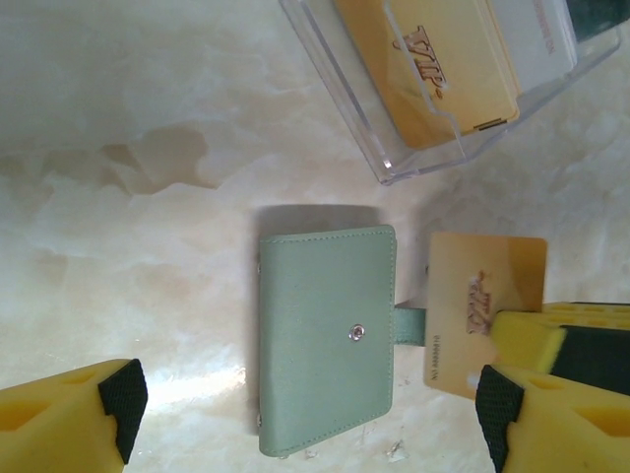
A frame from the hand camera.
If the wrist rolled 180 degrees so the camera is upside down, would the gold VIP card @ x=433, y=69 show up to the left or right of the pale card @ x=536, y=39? right
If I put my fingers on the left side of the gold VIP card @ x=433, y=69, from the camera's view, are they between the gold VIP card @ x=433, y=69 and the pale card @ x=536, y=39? no
